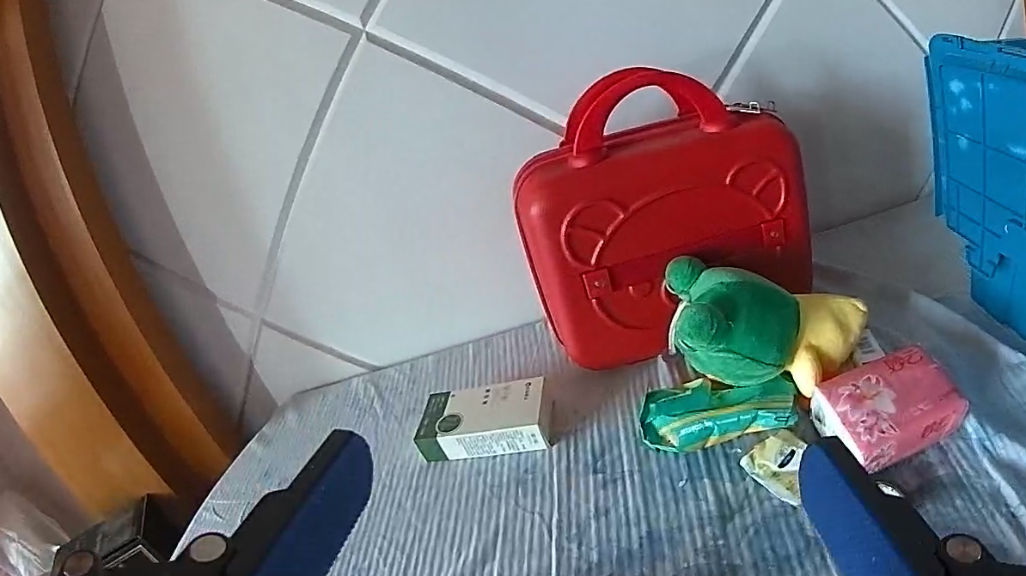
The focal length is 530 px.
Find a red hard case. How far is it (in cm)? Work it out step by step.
Location: (709, 184)
Endpoints: (525, 250), (800, 158)
Span in pixels = sqrt((800 - 525)^2 + (250 - 158)^2) = 290 px
Actual span ≈ 28.4 cm
Distance from the camera = focal length * actual span / span in pixels = 530 * 28.4 / 290 = 51.9 cm
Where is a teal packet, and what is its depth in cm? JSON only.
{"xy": [694, 416], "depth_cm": 43.4}
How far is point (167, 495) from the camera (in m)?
0.584
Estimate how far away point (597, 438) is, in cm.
50.1
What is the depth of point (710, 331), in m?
0.401
